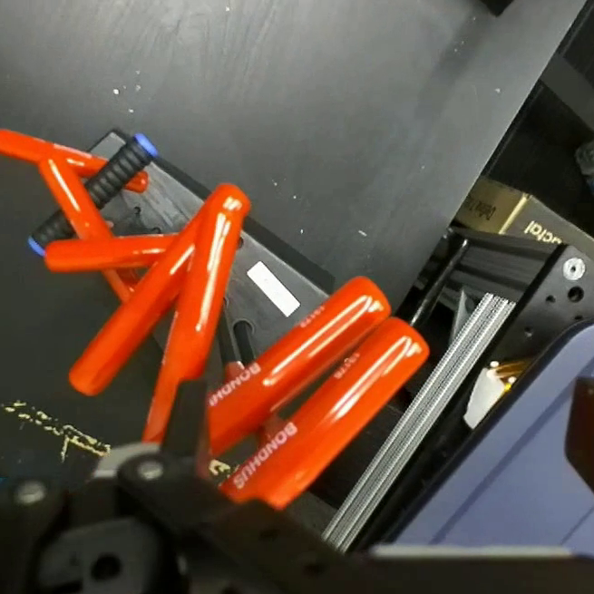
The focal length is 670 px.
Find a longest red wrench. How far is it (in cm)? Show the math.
Location: (332, 413)
Edges: (308, 399), (350, 441)
Apparent size = √((350 − 308)² + (441 − 399)²) = 59 px
True size ≈ 1.9 cm
Depth = focal length × true size ÷ apparent size = 670 × 1.9 ÷ 59 = 21.6 cm
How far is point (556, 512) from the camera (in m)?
0.423
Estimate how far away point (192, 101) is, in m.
0.482
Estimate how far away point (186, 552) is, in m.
0.096
